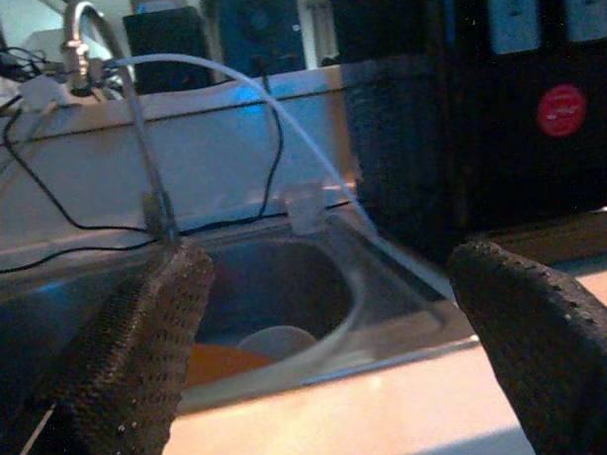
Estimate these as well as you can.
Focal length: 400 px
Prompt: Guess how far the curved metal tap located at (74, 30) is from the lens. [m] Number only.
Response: 0.404

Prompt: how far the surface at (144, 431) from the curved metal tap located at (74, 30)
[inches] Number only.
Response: 18.0

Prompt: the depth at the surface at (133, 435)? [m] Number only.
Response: 0.064

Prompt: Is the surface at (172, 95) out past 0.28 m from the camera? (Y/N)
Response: Y.

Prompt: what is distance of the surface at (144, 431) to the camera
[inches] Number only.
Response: 2.6

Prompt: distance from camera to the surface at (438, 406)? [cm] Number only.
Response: 21.4

